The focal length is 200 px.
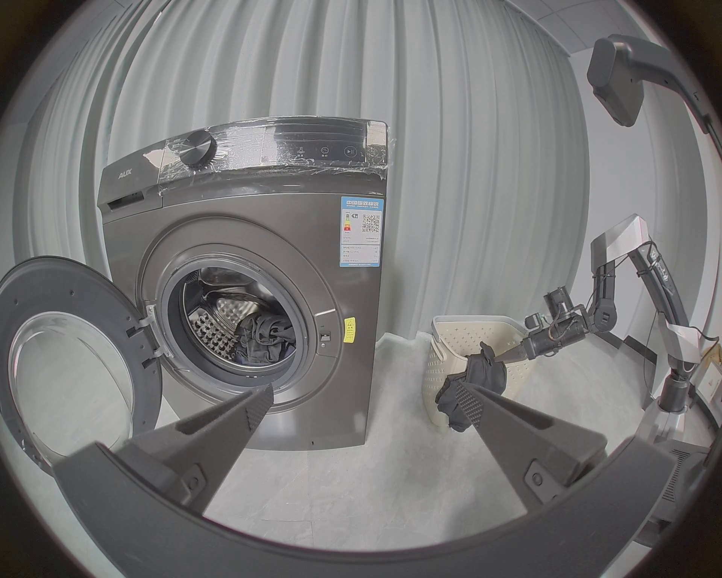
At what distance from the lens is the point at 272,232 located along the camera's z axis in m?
0.285

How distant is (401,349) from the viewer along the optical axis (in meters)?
1.080

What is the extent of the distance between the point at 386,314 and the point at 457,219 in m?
0.646

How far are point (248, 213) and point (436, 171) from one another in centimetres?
87.1

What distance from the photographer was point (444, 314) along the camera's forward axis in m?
1.107

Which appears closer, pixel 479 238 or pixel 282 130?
pixel 282 130

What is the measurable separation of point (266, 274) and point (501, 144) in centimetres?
132.5

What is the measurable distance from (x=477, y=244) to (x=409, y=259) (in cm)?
42.8

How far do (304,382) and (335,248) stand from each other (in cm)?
30.1

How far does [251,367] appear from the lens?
45.6 cm

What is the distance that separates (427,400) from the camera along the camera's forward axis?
26.42 inches

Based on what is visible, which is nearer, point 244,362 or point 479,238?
point 244,362

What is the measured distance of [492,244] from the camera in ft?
3.501

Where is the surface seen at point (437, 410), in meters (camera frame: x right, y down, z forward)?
(0.269, 0.433, 0.592)

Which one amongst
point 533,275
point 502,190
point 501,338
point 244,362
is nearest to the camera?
point 244,362

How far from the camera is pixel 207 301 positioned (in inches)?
23.44

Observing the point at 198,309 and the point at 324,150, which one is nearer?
the point at 324,150

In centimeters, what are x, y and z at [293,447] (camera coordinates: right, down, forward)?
(-21.3, 50.1, 48.7)

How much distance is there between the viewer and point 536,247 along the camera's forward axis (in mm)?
1117

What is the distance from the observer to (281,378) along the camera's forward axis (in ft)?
1.276

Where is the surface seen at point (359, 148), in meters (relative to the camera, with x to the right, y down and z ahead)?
(-0.003, -0.207, 0.252)

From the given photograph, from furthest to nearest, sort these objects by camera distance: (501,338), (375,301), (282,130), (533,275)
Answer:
(533,275), (501,338), (375,301), (282,130)

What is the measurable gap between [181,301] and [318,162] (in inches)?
16.99
